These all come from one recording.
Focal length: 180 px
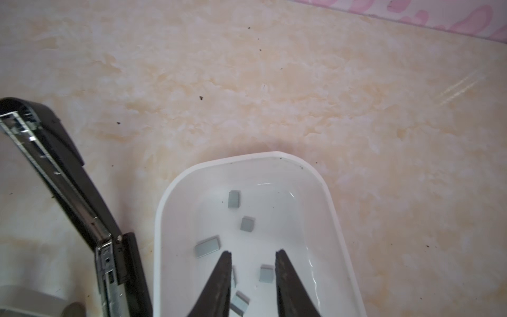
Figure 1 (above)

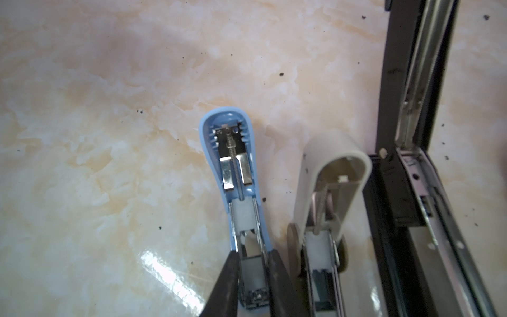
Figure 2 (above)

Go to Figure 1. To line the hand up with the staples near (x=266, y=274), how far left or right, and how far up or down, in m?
0.018 right, 0.111 down
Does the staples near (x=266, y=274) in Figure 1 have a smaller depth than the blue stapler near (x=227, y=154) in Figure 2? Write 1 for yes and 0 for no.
0
